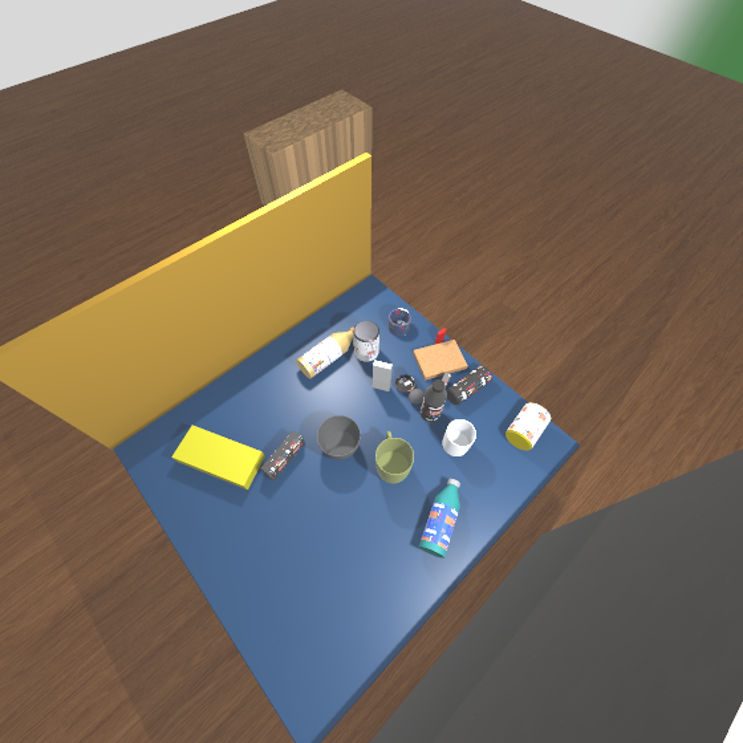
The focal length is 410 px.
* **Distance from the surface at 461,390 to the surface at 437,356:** 0.146m
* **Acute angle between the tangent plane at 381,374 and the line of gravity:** 1 deg
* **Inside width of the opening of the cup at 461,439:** 0.069m
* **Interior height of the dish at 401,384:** 0.012m
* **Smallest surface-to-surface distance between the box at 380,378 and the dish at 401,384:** 0.012m
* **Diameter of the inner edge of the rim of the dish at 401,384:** 0.054m
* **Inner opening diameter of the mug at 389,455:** 0.089m
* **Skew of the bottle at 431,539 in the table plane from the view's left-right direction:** 67 deg
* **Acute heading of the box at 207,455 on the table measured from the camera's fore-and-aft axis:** 70 deg
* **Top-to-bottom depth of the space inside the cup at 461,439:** 0.070m
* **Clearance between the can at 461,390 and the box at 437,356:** 0.025m
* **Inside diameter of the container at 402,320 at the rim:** 0.059m
